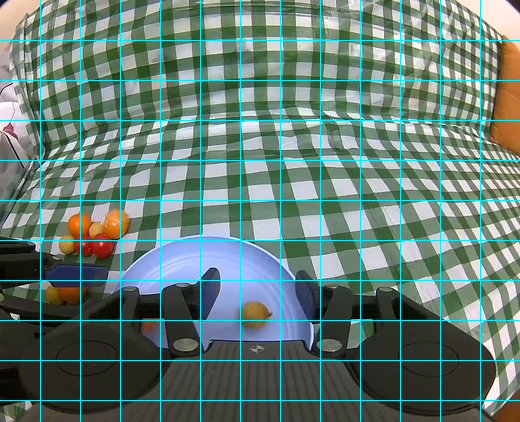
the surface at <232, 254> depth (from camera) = 0.26 m
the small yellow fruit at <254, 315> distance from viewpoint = 0.20 m
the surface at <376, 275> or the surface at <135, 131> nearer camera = the surface at <376, 275>
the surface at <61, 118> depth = 0.40 m
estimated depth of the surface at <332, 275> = 0.25 m
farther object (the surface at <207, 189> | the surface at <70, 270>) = the surface at <207, 189>
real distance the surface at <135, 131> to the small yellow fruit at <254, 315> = 0.45 m
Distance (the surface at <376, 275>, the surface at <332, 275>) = 0.05 m
